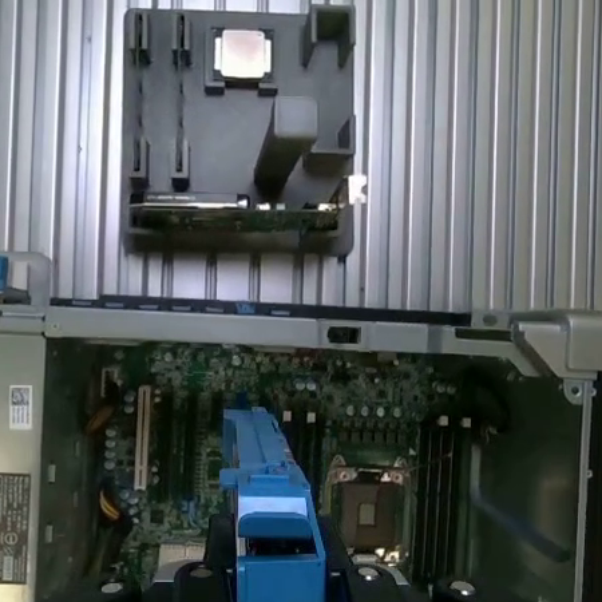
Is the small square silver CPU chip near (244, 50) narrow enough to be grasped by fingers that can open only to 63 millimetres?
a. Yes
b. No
a

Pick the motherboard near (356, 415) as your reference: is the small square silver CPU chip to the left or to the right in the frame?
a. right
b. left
b

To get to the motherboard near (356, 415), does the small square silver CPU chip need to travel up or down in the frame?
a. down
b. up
a

